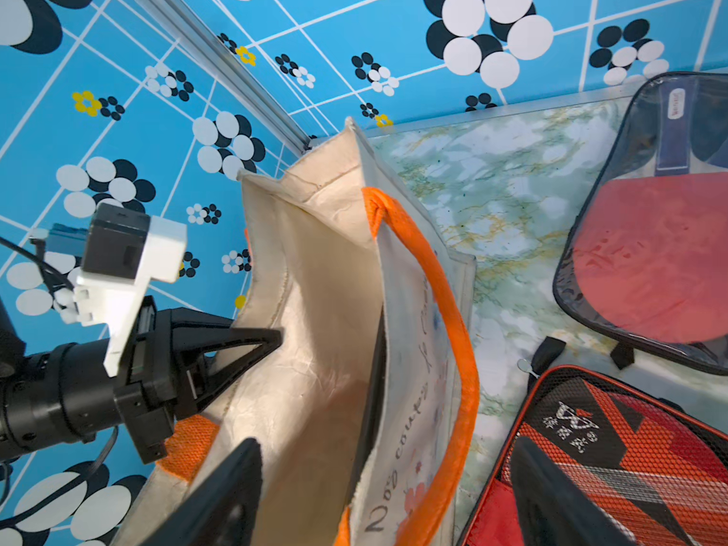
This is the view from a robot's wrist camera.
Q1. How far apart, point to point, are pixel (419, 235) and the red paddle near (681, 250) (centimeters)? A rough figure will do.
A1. I get 28 cm.

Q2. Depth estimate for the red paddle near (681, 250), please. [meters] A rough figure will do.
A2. It's about 0.29 m away.

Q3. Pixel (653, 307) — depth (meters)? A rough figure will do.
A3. Close to 0.28 m.

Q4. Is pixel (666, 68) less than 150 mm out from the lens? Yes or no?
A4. No.

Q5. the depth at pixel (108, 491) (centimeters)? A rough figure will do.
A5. 57 cm, roughly.

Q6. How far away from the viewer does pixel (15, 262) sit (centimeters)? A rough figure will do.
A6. 46 cm or so.

